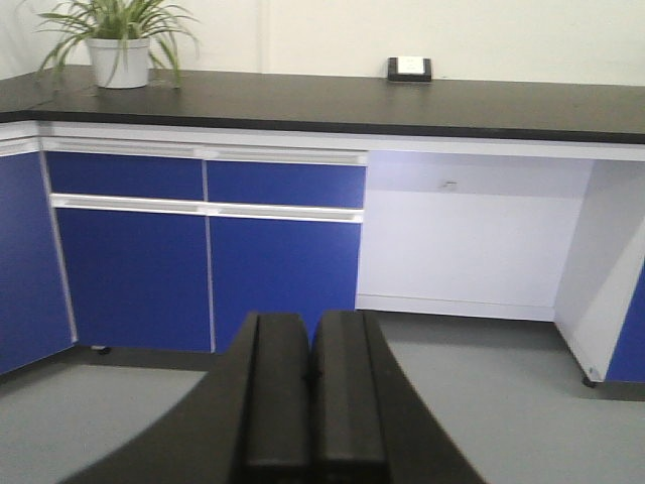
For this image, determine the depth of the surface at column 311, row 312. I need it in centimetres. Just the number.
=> 135.6
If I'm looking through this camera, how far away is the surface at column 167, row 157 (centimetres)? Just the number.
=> 121.6
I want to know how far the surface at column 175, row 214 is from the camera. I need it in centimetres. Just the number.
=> 127.6
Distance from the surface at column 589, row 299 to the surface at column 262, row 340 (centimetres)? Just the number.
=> 161.2
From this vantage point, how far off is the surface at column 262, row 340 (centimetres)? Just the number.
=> 10.6
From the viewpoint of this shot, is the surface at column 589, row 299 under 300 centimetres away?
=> yes
